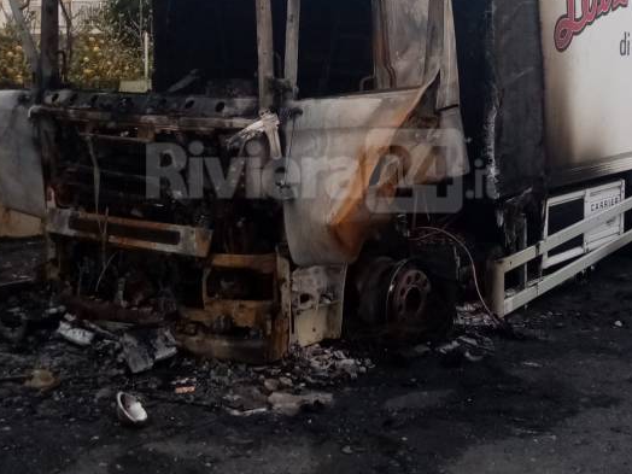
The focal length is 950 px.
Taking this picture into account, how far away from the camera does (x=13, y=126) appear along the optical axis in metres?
6.06

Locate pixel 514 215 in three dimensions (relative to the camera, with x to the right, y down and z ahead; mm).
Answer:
(1439, -159, 6858)

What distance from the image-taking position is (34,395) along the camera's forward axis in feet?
17.9

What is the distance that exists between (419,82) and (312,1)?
2.87 feet

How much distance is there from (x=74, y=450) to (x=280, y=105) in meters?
2.04

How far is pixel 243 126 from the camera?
4980 millimetres

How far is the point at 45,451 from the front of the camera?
4763 mm

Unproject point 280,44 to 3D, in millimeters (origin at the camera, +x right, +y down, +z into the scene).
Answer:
(-212, -1147, 5566)

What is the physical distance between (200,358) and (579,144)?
11.6 ft

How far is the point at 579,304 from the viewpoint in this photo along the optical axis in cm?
822

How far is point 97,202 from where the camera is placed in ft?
19.0

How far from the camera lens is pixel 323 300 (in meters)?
5.76

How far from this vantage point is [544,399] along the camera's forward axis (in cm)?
579

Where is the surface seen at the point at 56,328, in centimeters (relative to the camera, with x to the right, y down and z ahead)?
(-171, 60, 633)

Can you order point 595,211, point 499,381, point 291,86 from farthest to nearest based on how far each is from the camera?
point 595,211 → point 499,381 → point 291,86

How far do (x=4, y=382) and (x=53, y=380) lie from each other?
0.32m

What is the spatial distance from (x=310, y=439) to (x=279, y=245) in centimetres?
109

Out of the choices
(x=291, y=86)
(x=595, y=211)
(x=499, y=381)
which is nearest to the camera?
(x=291, y=86)

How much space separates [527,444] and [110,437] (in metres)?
2.17

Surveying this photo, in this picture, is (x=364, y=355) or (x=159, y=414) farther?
(x=364, y=355)

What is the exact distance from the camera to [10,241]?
9752mm

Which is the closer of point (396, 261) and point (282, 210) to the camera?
point (282, 210)

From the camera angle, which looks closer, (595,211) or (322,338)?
(322,338)
